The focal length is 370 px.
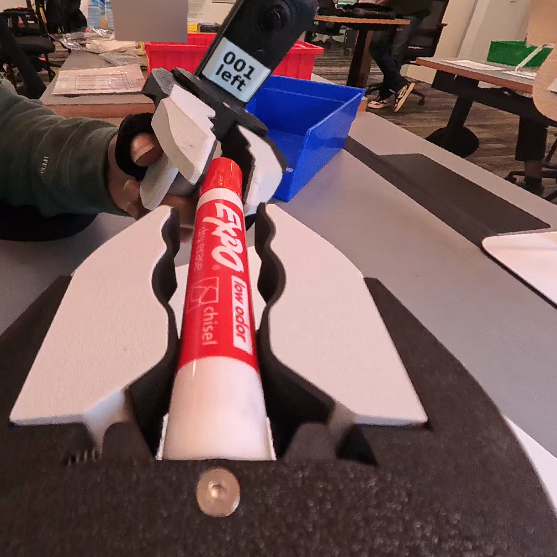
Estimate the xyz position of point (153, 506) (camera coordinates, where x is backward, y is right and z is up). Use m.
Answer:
(-0.050, -0.017, -0.030)

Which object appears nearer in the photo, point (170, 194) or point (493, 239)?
point (170, 194)

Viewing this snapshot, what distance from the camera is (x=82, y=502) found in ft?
0.16

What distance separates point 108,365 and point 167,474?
0.03 m

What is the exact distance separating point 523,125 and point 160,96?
252.3 centimetres

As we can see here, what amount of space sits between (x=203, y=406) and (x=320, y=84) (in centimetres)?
69.6

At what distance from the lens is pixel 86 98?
2.280 ft

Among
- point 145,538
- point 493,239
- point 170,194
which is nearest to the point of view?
point 145,538

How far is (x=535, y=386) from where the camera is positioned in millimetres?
319

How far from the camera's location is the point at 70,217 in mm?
368

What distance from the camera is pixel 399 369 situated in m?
0.08

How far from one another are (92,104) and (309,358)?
2.602ft

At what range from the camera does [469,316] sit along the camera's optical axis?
14.56 inches

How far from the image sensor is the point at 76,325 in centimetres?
7.5

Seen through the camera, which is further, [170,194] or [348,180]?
[348,180]

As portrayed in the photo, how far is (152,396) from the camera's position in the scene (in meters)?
0.07

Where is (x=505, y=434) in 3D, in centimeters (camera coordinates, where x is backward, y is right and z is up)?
(-7.1, 3.6, -2.4)

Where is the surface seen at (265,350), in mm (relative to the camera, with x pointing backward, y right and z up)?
(-76, -3, -14)

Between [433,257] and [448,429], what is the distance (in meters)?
0.40

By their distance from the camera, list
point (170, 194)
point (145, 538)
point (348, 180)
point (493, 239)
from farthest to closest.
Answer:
point (348, 180) → point (493, 239) → point (170, 194) → point (145, 538)

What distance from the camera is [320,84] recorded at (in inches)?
25.36

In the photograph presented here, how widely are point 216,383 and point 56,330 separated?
0.04 meters
